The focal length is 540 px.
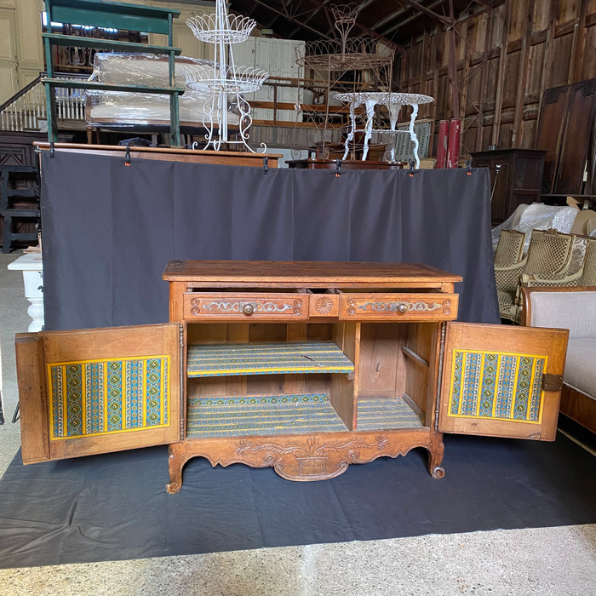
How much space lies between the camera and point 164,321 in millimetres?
2762

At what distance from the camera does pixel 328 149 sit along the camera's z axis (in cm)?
532

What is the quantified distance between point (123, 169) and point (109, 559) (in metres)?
1.71

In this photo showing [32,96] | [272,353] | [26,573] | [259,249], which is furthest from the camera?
[32,96]

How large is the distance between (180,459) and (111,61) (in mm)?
2631

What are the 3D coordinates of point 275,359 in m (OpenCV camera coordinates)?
(-0.10, 0.26, 2.29)

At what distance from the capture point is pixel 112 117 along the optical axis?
339 cm

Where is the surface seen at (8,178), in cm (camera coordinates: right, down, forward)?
(-502, -208, 938)

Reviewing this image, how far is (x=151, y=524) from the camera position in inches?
75.6

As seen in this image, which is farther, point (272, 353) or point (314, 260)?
point (314, 260)

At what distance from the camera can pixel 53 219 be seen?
2.50 metres

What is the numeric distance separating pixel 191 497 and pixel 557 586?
4.25ft

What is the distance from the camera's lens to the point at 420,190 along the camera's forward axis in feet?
9.82

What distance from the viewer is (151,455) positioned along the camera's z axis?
2443mm

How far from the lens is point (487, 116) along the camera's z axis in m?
8.75

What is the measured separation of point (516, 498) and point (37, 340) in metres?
1.91

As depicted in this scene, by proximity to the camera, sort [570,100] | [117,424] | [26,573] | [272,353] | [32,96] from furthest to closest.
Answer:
[32,96]
[570,100]
[272,353]
[117,424]
[26,573]

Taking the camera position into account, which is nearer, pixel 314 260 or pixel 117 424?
pixel 117 424

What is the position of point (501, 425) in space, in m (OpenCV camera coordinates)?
(0.83, 0.52, 2.19)

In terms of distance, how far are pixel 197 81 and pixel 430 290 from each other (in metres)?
1.88

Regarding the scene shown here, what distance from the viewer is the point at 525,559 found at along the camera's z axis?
5.89 ft

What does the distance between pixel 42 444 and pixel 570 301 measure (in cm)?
254
